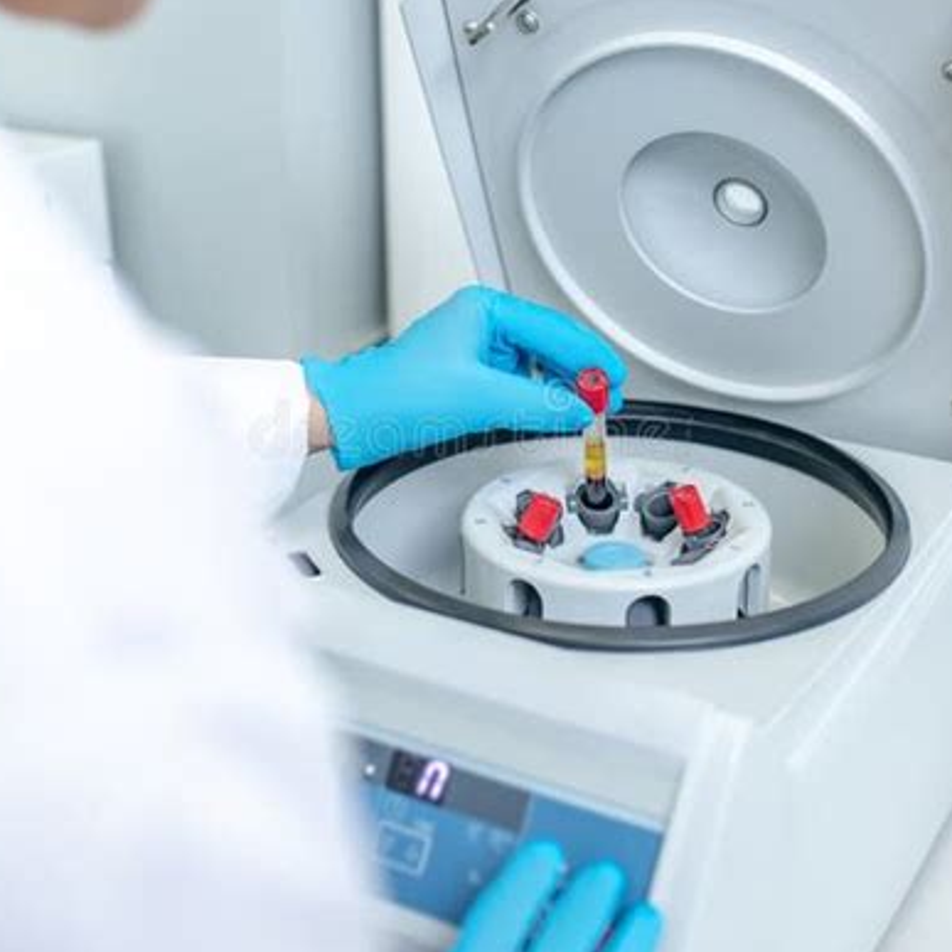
Whats the length of the black rubber seal at [677, 434] Around 0.265 m
Seen from the camera, which is farther off, the centrifuge control panel at [478, 830] or the test tube at [596, 434]? The test tube
Tell me how far into the scene the blue latex glove at [461, 377] sits, measured from the camera. Around 1.165 m
